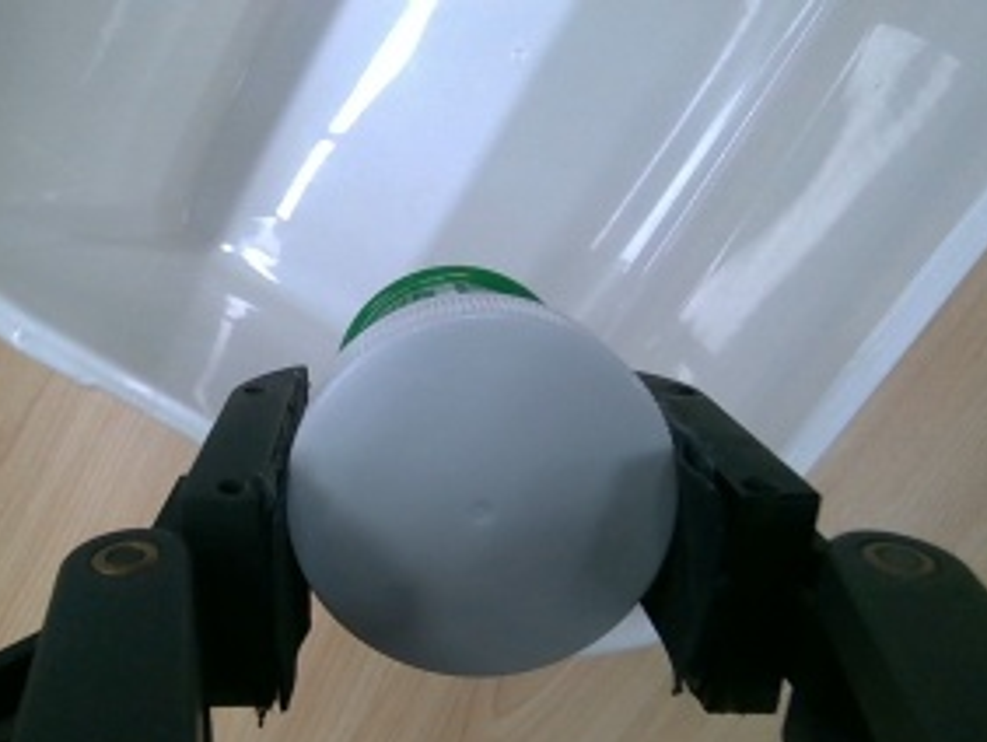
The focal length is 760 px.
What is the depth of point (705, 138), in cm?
24.3
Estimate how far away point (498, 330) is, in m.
0.081
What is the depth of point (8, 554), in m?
0.306
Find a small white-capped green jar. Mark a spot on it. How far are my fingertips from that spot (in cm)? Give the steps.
Where the fingertips would meet: at (449, 470), depth ~ 11.4 cm
Small white-capped green jar: at (484, 498), depth ~ 8.4 cm
Ahead = object depth - fingertip depth = 8.4 - 11.4 = -3.0 cm
Right of the fingertips ~ 0.1 cm
Down from the fingertips ~ 0.1 cm
Distance = sqrt(ahead**2 + right**2 + down**2) = sqrt((-3.0)**2 + 0.1**2 + 0.1**2) = 3.0 cm
